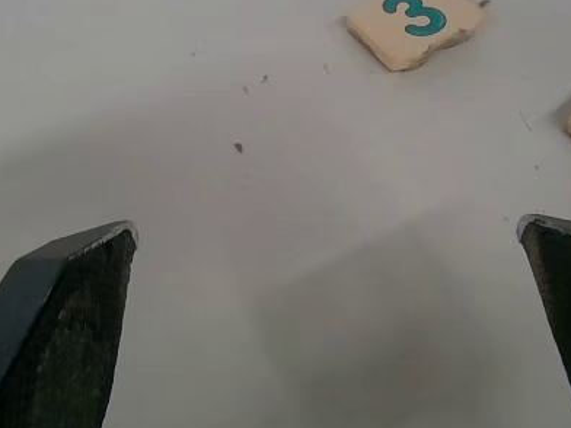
Query: Relative to the camera, is the spot at pixel (408,238) nearer than the spot at pixel (56,350)? (Y/N)
Result: N.
Query: What's the camera depth reading for the spot at pixel (277,278)? Tell me briefly.
Result: Maybe 12.9 cm.
Query: is the spot at pixel (95,194) closer than 5.8 cm to the camera
(Y/N)
Result: N.
Query: The spot at pixel (297,205) and the spot at pixel (249,360): which is further from the camera? Tell me briefly.
Result: The more distant is the spot at pixel (297,205).
Query: Tell me how far into the scene the spot at pixel (274,214) sits, measured from the camera. Tell me briefly.
Result: Maybe 13.8 cm.
